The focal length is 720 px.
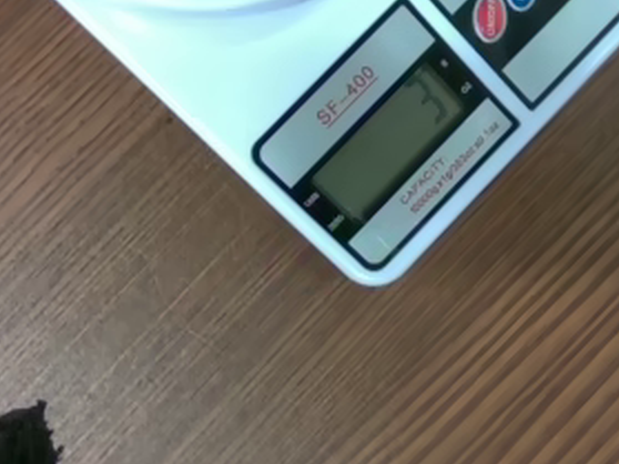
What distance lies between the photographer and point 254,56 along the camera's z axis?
21.6 cm

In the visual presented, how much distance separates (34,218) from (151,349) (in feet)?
0.185

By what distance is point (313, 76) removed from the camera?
0.217 meters

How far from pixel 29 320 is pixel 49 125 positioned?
6.3 cm

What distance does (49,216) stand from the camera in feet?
0.801

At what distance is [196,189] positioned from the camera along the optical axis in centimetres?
24.3

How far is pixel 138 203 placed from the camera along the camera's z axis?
244mm

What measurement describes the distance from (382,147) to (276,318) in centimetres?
6.9

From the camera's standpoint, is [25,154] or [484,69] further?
[25,154]

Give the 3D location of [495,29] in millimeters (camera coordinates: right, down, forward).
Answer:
(59, -64, 219)

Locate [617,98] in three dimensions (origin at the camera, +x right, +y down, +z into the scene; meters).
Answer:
(0.109, -0.047, 0.241)

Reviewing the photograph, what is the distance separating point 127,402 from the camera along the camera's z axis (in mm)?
249

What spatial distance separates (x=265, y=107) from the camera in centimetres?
21.8

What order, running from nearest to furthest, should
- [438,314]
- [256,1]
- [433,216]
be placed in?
[256,1]
[433,216]
[438,314]

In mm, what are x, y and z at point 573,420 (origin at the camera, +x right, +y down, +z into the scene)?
(95, 68, 251)

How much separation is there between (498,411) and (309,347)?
70 mm

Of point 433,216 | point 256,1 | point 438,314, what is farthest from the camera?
point 438,314

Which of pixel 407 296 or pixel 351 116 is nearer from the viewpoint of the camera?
pixel 351 116

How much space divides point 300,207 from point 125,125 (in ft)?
0.214

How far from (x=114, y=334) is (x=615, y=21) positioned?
194 mm

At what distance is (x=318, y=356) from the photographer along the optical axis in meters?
0.248

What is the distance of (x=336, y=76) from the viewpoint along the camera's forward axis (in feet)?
0.713
